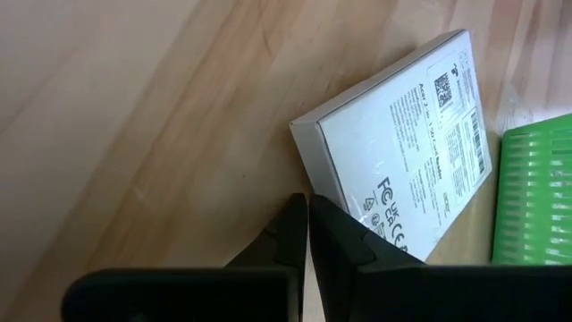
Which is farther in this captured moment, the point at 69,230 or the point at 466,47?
the point at 466,47

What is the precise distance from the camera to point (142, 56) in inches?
2.70

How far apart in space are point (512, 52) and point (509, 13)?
2.8 centimetres

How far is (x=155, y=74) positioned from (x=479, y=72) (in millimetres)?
197

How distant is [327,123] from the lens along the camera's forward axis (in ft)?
0.276

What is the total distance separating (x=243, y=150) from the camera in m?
0.084

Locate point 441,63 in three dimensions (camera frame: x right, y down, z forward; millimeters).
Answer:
(66, -40, 121)

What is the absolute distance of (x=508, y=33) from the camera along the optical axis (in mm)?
215

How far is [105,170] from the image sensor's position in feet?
0.211

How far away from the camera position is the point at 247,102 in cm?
8.5

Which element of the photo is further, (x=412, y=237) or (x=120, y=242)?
(x=412, y=237)

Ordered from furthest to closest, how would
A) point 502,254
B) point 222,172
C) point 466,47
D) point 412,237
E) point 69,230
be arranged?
point 502,254
point 466,47
point 412,237
point 222,172
point 69,230

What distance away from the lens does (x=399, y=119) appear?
0.104 meters

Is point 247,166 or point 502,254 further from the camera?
point 502,254

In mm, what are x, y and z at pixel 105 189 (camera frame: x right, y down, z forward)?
(-40, 7, 64)

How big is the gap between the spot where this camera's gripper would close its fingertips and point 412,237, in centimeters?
4.0

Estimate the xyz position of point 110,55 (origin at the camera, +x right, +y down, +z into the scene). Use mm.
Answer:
(-39, -23, 65)

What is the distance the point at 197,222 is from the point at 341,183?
0.043 metres

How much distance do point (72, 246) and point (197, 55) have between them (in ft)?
0.174

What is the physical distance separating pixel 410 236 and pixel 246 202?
6.6cm

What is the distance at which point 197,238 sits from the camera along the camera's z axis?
77 millimetres

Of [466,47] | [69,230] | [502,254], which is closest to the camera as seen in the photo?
[69,230]

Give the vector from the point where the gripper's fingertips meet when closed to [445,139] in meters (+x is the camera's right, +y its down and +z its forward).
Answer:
(0.059, -0.027, 0.015)

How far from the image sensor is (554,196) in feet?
0.580

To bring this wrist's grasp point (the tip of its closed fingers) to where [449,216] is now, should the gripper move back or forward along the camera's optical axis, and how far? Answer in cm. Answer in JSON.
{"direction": "forward", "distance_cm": 1.9}

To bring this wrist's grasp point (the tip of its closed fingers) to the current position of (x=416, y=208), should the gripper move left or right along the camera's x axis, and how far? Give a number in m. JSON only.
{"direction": "right", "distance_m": 0.041}

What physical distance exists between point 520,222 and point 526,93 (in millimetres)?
121
